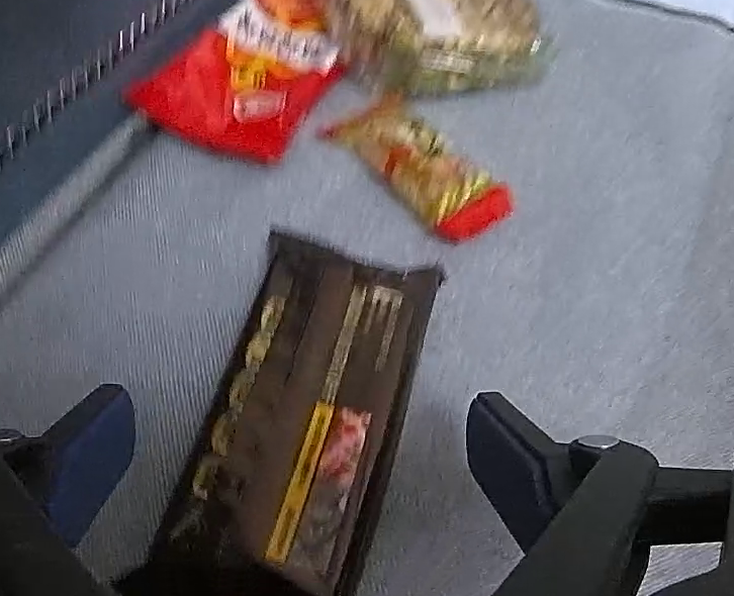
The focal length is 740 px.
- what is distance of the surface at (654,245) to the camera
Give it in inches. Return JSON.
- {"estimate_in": 8.9}
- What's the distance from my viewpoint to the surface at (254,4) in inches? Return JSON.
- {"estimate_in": 11.3}
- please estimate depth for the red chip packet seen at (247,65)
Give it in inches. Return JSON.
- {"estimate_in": 10.6}
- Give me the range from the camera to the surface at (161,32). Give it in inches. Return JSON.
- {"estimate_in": 10.2}
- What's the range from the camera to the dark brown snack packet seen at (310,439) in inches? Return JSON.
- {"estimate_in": 6.6}
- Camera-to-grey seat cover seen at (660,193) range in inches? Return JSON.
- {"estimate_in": 9.4}
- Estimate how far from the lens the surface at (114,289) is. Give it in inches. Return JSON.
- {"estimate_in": 8.4}
